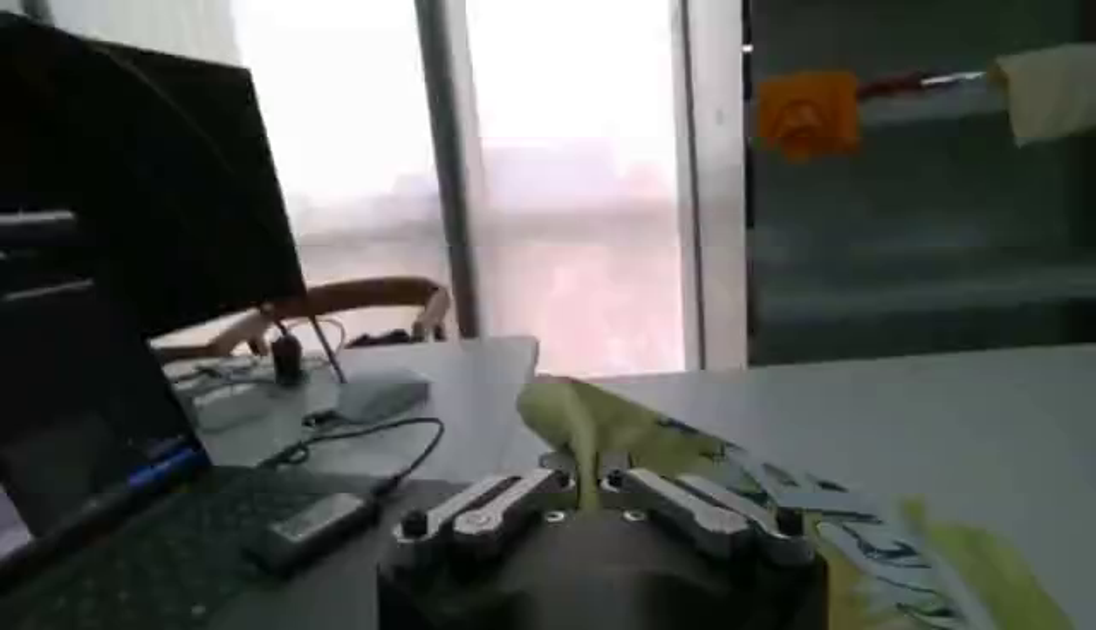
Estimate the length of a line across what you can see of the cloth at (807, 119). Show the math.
Real size ≈ 15.1 cm
Edge pixels: (805, 72), (810, 156)
Size in pixels = √((810 - 805)² + (156 - 72)²) = 84 px
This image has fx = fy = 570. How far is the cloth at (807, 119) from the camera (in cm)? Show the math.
Depth = focal length · real size / size in pixels = 570 · 15.1 / 84 = 102.5 cm
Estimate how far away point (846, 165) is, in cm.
140.9
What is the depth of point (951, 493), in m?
0.357
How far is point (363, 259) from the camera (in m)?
1.830
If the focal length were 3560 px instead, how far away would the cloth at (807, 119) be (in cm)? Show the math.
Depth = focal length · real size / size in pixels = 3560 · 15.1 / 84 = 640.0 cm
